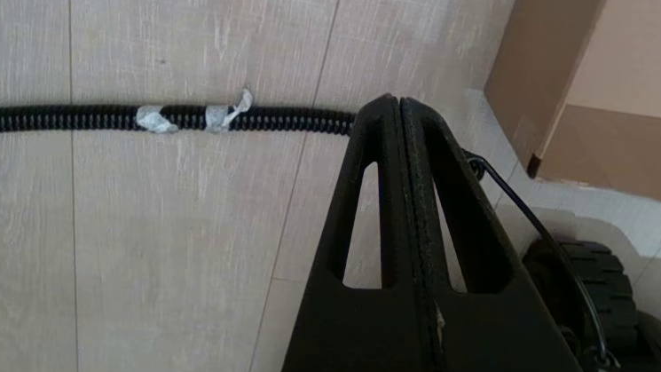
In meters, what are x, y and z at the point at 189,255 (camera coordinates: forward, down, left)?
(0.608, 0.070, 0.146)

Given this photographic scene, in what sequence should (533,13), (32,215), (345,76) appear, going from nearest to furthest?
(533,13)
(345,76)
(32,215)

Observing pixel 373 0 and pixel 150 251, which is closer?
pixel 373 0

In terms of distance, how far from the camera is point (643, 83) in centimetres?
49.1

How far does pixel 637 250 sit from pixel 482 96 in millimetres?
270

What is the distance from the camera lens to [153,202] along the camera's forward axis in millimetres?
565

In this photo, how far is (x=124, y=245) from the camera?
0.599 metres

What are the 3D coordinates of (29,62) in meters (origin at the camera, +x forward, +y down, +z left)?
(0.475, -0.102, 0.249)

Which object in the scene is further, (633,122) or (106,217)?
(106,217)

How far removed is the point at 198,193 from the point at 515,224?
31.1 cm

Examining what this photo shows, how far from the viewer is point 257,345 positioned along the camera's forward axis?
2.282 ft

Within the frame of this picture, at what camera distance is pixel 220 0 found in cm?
44.7

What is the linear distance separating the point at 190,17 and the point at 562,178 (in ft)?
1.012

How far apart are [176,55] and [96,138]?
0.114 meters

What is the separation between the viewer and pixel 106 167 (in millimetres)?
540

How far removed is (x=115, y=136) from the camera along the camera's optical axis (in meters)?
0.519

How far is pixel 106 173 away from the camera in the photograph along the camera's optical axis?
54.4 centimetres
